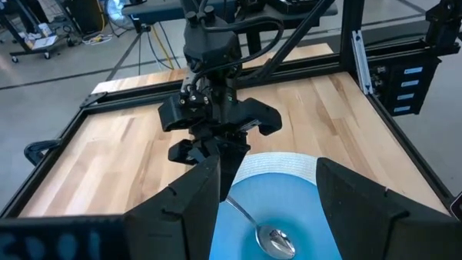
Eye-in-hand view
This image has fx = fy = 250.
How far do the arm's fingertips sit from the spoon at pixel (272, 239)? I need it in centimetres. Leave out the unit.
29.3
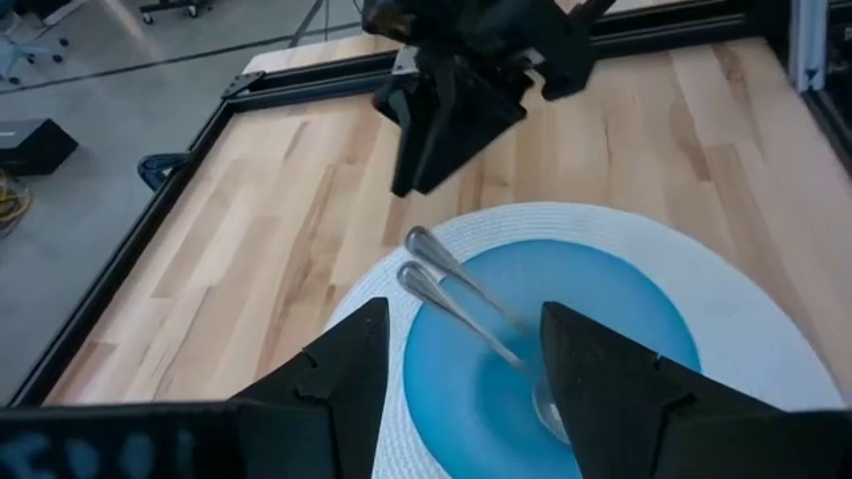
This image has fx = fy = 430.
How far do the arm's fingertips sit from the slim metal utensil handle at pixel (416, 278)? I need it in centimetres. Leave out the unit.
19.5
